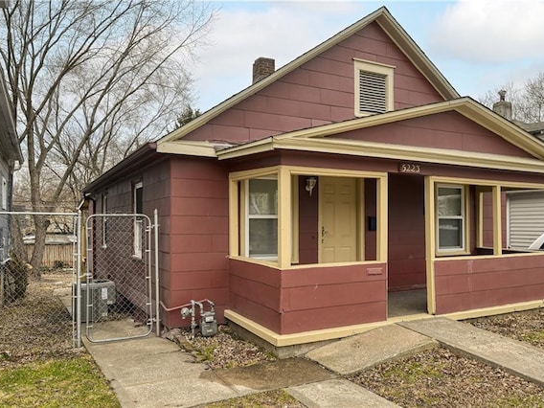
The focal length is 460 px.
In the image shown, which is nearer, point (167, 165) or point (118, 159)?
point (167, 165)

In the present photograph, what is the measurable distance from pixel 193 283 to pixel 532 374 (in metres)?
4.42

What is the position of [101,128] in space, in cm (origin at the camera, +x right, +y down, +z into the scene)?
(-1037, -456, 2795)

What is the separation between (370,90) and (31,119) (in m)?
13.8

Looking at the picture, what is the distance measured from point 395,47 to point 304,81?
2430 millimetres

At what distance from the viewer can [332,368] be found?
5152mm

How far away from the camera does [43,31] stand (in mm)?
16967

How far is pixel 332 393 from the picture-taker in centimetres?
449

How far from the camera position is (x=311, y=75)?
327 inches

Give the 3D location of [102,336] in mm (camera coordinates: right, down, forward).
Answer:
(-2567, 2015, 6994)

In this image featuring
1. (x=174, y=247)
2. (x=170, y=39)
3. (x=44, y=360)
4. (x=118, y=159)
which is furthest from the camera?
(x=118, y=159)

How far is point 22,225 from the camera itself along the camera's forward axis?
20.9 m

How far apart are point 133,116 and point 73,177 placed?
5.50m

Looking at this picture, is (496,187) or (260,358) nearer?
(260,358)

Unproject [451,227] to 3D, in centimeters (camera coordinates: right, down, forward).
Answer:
(368, 48, 935)

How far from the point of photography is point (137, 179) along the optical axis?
346 inches

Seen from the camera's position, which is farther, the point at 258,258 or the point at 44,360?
the point at 258,258

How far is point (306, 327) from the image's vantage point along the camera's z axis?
5.77 metres

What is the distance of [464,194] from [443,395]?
586 cm

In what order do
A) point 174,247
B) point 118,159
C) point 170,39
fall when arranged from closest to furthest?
1. point 174,247
2. point 170,39
3. point 118,159

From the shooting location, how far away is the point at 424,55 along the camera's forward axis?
30.3 feet

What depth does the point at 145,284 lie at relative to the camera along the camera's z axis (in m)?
7.93

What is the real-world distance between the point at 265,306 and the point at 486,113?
15.5 ft
